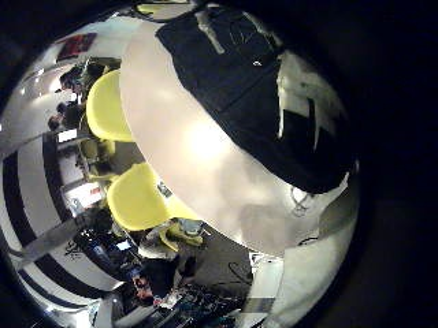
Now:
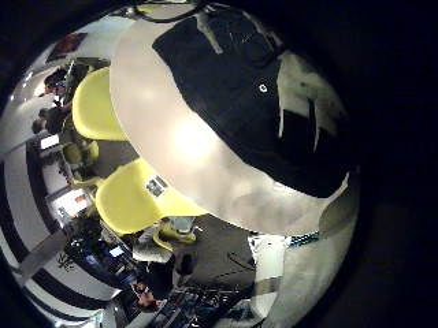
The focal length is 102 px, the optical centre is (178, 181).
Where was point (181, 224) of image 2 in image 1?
[189, 226]
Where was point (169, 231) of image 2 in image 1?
[176, 231]
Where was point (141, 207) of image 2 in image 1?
[151, 206]
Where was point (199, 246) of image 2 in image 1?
[204, 250]
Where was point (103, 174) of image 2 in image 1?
[119, 170]
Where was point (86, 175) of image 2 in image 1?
[102, 170]
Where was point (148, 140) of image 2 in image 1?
[154, 147]
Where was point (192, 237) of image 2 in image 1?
[199, 239]
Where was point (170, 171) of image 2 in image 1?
[173, 179]
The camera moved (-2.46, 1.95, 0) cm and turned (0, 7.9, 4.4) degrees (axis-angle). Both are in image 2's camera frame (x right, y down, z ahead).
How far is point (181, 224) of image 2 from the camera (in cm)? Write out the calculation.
Match in image 1: (189, 226)
Lens distortion: small
Without the rotation = (189, 226) rotated by (0, -7.9, -4.4) degrees = (178, 225)
Parallax in x = 178 - 181 = -3 px, too small to triangulate
Estimated depth ~ 123.9 cm
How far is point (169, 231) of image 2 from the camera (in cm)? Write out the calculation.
Match in image 1: (176, 231)
Lens distortion: small
Without the rotation = (176, 231) rotated by (0, -7.9, -4.4) degrees = (166, 232)
Parallax in x = 166 - 169 = -3 px, too small to triangulate
Estimated depth ~ 138.6 cm
